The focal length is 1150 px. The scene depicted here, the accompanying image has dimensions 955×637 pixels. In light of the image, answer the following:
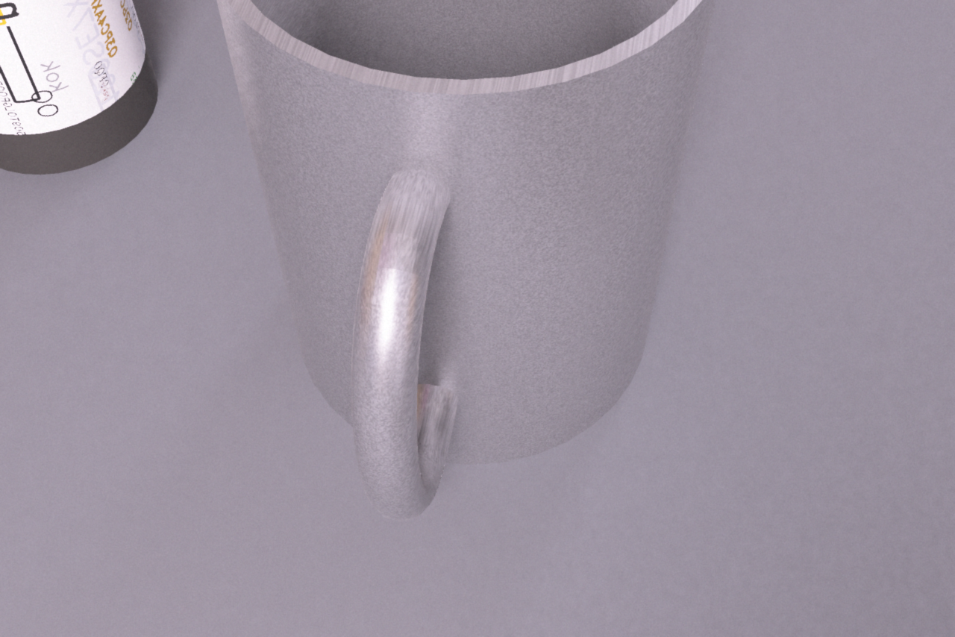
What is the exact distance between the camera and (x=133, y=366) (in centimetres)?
26.7

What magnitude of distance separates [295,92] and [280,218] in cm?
4.3

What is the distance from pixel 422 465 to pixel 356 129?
6.9 cm

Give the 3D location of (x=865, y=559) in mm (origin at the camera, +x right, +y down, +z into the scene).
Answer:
(81, 50, 238)

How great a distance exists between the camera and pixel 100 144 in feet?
0.99

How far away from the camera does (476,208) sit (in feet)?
0.59

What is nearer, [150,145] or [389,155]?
[389,155]

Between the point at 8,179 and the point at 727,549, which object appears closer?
the point at 727,549

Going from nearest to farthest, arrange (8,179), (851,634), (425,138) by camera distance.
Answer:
(425,138) < (851,634) < (8,179)

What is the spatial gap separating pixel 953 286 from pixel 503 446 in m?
0.12

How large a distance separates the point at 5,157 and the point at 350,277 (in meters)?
0.14

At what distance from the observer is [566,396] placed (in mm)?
238

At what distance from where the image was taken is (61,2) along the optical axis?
26.6 centimetres

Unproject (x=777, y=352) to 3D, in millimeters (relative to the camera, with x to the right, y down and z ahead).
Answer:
(70, 8, 268)

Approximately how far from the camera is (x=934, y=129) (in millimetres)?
309

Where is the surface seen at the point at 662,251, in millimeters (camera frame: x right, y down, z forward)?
(37, -14, 232)

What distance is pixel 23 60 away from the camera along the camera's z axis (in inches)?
10.66

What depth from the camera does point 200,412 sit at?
260 mm

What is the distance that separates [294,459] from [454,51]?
9.9cm

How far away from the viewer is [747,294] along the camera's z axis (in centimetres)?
27.8

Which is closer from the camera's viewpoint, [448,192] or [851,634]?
[448,192]

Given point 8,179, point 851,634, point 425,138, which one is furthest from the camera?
point 8,179

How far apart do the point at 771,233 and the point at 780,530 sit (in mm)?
81
